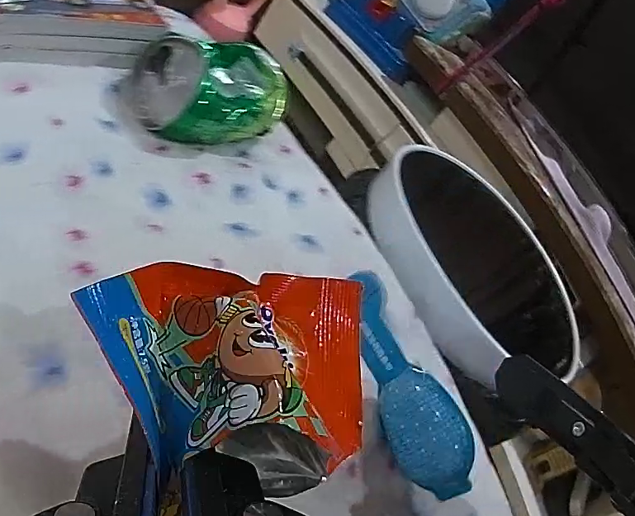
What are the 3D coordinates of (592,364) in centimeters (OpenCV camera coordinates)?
(59.1, 20.0, 93.8)

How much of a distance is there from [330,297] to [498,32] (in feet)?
4.069

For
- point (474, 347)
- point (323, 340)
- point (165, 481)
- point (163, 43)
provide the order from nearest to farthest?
point (165, 481)
point (323, 340)
point (163, 43)
point (474, 347)

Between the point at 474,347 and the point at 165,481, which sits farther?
the point at 474,347

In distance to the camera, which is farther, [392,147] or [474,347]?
[392,147]

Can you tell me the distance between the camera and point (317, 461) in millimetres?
90

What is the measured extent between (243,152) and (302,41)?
1123 millimetres

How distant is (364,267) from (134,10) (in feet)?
0.665

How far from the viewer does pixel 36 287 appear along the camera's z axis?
15.8cm

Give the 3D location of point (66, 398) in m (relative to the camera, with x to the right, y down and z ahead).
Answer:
(-0.078, 0.045, 0.142)

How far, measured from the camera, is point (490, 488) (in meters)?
0.249

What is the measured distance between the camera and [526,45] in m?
1.095

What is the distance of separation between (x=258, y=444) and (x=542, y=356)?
344 mm

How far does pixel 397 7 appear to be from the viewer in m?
1.188

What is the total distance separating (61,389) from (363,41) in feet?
3.997

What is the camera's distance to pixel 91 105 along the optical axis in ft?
0.769

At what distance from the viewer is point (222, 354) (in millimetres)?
95

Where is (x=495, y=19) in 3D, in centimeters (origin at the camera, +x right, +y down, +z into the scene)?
(48.2, -58.0, 112.8)

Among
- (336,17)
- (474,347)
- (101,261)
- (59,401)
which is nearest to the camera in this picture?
(59,401)

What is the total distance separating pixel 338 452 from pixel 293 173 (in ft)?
0.734

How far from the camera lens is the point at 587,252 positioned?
0.881 meters

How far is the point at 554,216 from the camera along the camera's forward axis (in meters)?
0.908

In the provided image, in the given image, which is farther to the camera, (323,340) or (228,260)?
(228,260)
